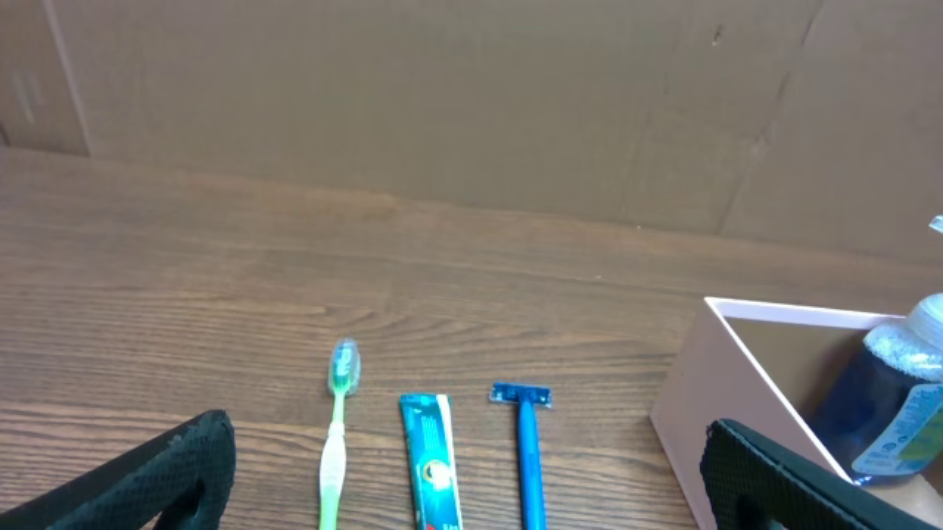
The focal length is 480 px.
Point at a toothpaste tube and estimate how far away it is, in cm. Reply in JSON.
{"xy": [428, 412], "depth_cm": 30.1}
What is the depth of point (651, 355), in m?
0.399
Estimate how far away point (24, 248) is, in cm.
40.3
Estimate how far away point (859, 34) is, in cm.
51.9
